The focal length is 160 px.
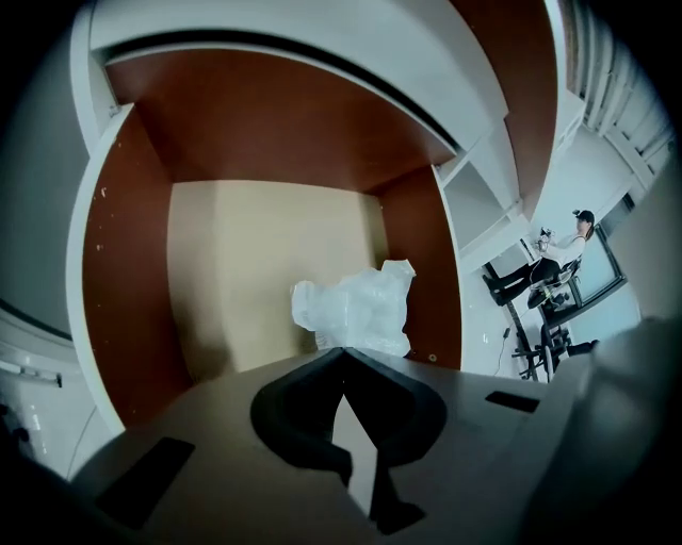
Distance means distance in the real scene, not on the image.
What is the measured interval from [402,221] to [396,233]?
0.019 metres

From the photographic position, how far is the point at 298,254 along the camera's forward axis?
189mm

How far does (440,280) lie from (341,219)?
154mm

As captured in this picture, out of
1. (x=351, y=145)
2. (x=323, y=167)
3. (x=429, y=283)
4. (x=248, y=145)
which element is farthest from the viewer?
(x=429, y=283)

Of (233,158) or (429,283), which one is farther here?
(429,283)

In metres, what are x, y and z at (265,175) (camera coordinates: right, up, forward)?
(-0.088, 0.108, 0.157)

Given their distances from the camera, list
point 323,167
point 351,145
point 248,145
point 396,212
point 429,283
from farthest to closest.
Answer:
1. point 396,212
2. point 429,283
3. point 323,167
4. point 351,145
5. point 248,145

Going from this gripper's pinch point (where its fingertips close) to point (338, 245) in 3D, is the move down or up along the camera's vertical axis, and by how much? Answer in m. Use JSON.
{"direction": "up", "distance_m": 0.087}

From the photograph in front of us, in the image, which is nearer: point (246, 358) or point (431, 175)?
point (246, 358)

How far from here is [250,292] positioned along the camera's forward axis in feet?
0.521

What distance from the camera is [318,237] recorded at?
202 millimetres

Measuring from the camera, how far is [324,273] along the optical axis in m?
0.200

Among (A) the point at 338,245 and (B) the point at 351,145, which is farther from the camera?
(A) the point at 338,245

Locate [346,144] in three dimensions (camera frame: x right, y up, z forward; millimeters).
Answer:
(4, 122, 132)

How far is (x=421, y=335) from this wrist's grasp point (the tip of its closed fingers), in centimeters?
14.7

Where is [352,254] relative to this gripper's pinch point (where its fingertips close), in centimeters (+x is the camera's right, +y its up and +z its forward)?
(0.5, 7.4, 11.0)

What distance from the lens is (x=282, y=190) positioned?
18.1 centimetres

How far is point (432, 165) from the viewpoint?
16.9cm

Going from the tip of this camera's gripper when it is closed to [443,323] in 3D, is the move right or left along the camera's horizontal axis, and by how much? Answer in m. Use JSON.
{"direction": "right", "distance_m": 0.121}

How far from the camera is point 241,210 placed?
16.0 centimetres

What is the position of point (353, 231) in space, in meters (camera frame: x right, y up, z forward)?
(0.015, 0.055, 0.224)

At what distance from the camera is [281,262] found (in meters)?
0.179

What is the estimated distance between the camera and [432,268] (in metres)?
0.191

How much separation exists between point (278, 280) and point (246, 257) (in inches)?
1.73

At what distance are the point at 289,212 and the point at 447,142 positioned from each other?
200mm

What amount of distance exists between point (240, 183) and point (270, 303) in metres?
0.144

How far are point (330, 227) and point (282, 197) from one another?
72mm
